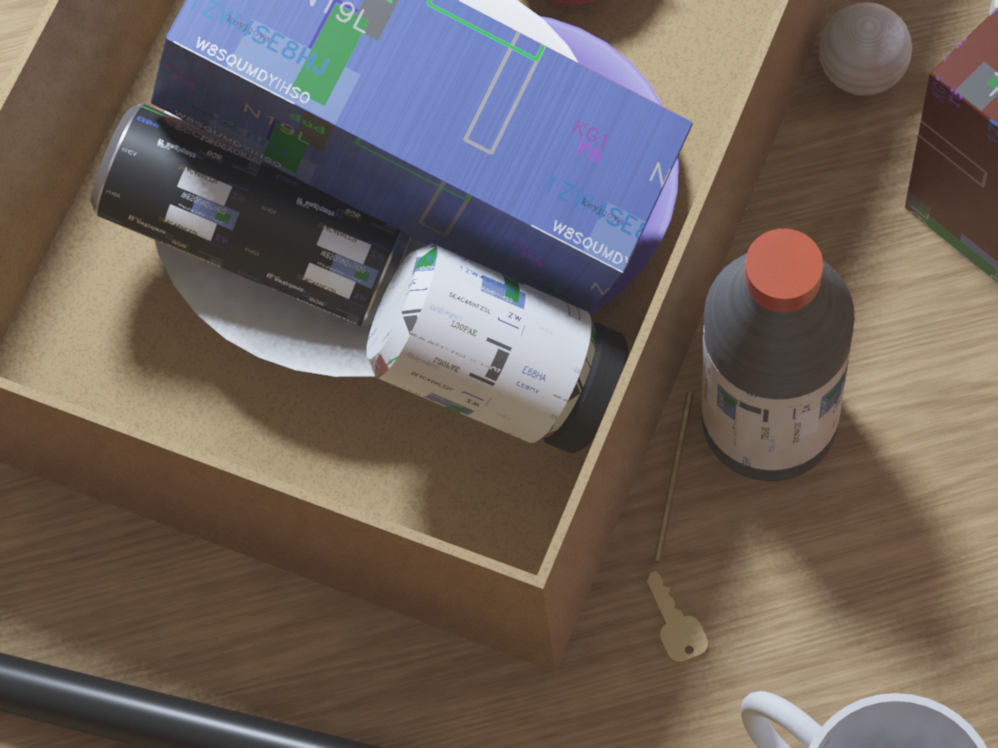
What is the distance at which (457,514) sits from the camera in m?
1.164

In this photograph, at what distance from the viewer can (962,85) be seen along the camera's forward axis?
1087 millimetres

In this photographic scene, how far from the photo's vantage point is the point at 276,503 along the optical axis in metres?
1.066

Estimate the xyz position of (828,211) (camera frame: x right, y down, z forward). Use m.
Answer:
(0.152, -0.075, 1.212)

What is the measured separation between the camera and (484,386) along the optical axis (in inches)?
42.62

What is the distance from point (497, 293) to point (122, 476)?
0.600 ft

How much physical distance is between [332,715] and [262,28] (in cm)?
29.7

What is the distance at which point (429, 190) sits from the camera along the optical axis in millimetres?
1079

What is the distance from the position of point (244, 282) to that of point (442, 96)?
6.16 inches

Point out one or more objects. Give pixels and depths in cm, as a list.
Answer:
- key (677, 625): 113.8 cm
- can (244, 215): 112.1 cm

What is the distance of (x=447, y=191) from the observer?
1072 millimetres

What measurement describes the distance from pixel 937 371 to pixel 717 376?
0.142m

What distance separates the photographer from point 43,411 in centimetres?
108.1

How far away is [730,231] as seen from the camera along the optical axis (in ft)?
3.908

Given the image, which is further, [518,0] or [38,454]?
[518,0]

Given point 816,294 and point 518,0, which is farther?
point 518,0

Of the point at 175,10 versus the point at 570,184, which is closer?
the point at 570,184

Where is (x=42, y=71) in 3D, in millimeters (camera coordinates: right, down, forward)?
(-200, -133, 1150)
